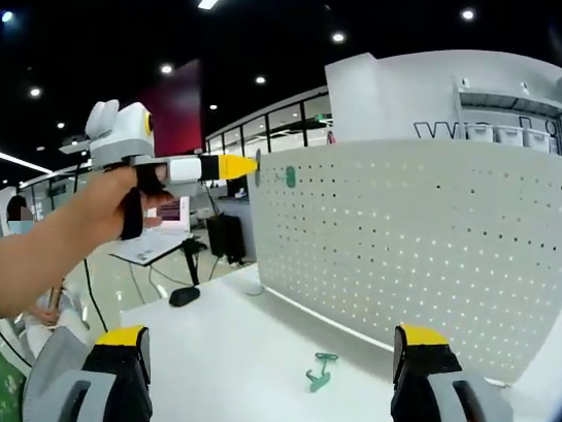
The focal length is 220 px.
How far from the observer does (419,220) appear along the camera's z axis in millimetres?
266

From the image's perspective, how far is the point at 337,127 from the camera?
2.69 metres

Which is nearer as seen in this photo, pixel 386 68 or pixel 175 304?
pixel 175 304

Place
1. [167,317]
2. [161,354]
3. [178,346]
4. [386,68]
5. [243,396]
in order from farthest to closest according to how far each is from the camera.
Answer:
[386,68] → [167,317] → [178,346] → [161,354] → [243,396]

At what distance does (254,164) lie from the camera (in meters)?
0.24

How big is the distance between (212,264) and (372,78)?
10.326 ft

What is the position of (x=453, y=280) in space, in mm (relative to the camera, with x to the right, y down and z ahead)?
(251, 92, 230)

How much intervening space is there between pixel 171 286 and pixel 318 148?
2.41 m

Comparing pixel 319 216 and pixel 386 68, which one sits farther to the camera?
pixel 386 68

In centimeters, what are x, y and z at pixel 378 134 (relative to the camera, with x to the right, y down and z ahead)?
(117.1, -92.9, 231.8)

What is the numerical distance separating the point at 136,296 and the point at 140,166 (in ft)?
8.29

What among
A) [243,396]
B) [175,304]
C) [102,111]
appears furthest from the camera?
[175,304]

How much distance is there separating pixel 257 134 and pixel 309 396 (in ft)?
16.75

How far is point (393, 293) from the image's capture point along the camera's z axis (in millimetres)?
312

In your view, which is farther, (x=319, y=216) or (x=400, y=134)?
(x=400, y=134)

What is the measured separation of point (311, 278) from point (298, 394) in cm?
25.0

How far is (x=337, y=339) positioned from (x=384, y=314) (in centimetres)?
11.6

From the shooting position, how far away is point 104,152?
156mm

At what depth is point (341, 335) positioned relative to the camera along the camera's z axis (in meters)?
0.39

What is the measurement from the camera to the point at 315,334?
401mm

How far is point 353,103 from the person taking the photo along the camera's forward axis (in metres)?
2.44

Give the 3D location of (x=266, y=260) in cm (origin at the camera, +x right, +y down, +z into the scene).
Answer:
(-3.8, 13.3, 57.5)

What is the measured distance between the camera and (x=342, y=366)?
30.4 centimetres
